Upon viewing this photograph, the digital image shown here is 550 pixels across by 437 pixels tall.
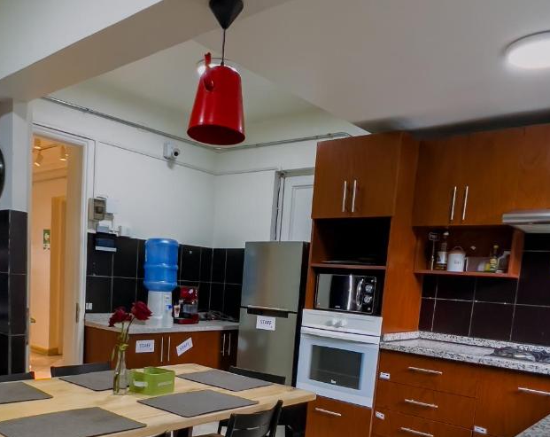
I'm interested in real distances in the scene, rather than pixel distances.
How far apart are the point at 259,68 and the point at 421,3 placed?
865mm

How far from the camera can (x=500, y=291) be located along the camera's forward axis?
10.4 ft

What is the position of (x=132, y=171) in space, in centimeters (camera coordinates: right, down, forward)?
(-132, -43, 396)

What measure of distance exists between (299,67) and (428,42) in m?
0.62

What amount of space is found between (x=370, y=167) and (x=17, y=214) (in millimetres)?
2368

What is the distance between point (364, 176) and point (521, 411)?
1696mm

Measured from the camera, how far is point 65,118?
3439 millimetres

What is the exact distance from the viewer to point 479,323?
3221 mm

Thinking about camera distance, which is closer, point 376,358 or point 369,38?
point 369,38

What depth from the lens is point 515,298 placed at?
10.3 ft

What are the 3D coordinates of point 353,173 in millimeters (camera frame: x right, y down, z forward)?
(545, -311, 3260)

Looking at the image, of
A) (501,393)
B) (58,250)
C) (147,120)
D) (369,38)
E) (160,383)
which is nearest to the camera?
(160,383)

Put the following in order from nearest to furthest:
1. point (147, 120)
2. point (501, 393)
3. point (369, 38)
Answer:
point (369, 38) < point (501, 393) < point (147, 120)

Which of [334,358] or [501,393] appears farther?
[334,358]

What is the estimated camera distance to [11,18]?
7.34 ft

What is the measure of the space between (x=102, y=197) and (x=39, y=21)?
181 centimetres

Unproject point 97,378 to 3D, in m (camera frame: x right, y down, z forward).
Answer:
(-0.83, 0.74, 1.92)

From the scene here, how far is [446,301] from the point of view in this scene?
11.0 feet

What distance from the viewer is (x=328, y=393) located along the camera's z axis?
3.15m

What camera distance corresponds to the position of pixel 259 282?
3.63 m

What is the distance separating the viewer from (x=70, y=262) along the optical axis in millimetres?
3524

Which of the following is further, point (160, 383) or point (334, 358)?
point (334, 358)

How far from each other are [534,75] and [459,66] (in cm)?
41
